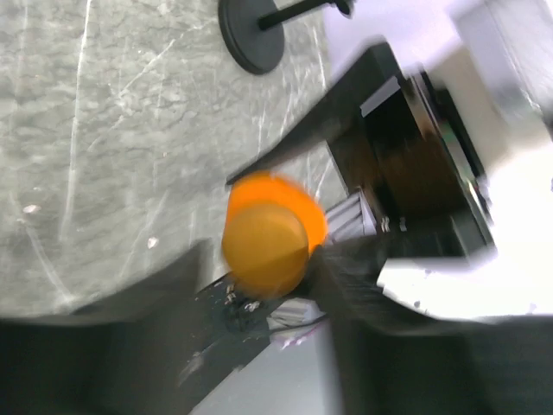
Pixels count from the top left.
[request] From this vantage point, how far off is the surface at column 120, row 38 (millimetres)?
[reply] I'd estimate 301 mm.
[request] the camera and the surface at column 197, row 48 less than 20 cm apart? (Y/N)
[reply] N
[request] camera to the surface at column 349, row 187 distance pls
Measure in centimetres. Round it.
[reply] Estimated at 23 cm.
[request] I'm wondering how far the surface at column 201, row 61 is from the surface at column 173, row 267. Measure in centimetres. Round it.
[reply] That's roughly 33 cm.
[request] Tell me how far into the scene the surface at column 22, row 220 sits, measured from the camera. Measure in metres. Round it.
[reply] It's 0.24 m away.
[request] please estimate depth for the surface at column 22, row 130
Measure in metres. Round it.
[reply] That's 0.24 m.
